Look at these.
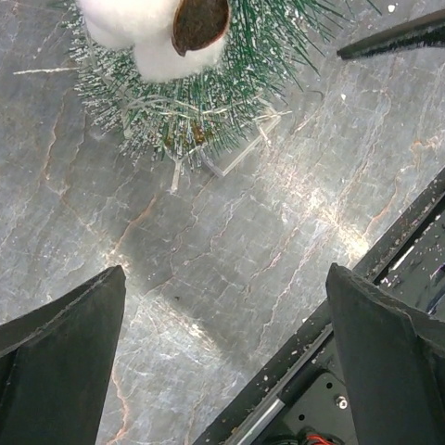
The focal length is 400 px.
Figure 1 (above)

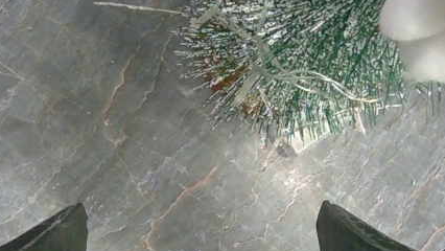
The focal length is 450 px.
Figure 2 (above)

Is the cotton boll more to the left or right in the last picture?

Right

